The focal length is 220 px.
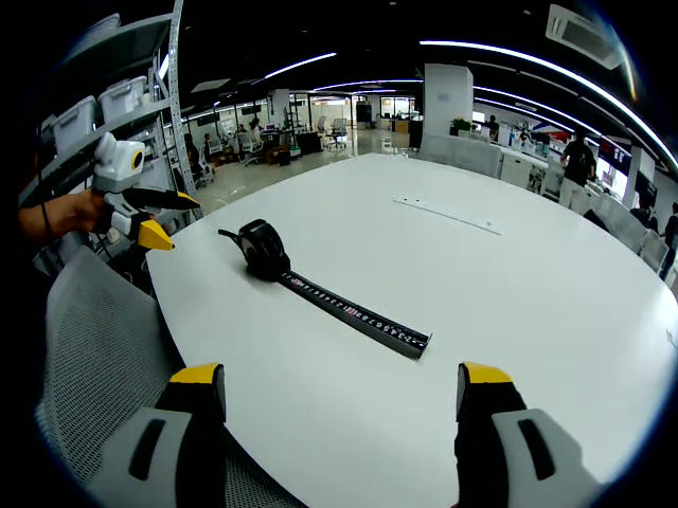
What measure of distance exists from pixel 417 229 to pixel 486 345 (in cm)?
28.5

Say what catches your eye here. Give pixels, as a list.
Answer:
- dark ceiling [350, 42]

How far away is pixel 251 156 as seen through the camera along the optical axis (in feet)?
14.931

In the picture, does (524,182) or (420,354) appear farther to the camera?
(524,182)

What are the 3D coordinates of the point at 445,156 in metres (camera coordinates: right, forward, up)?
(0.525, 0.969, 0.544)

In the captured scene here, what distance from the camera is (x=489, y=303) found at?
277 mm

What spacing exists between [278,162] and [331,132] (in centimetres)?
195.5

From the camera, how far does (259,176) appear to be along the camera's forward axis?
3664mm

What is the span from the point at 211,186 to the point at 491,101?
278.20 inches

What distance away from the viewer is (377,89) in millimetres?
4798

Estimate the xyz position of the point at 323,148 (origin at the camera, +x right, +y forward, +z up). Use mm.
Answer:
(-475, 5014, 2803)

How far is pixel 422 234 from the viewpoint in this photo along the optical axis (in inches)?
16.96

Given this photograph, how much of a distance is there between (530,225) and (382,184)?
1.568ft

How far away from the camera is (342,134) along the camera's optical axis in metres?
5.073

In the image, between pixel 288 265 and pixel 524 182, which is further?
pixel 524 182

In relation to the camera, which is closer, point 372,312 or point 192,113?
point 372,312

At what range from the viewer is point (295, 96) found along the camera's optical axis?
4.855m

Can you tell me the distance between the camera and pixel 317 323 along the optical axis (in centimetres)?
27.5
